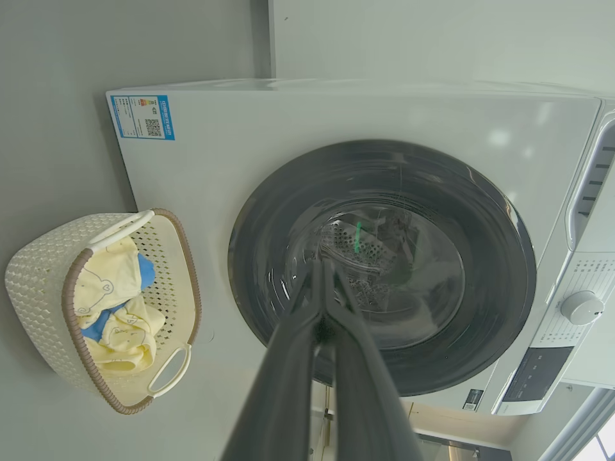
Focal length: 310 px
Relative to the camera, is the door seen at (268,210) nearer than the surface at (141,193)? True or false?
True
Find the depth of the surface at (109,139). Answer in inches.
22.1 inches
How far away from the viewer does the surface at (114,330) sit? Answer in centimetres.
51.4 centimetres
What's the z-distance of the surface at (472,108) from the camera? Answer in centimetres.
40.0 centimetres
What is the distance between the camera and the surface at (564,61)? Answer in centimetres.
85.6 centimetres
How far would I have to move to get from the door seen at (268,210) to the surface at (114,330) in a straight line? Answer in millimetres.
325 millimetres
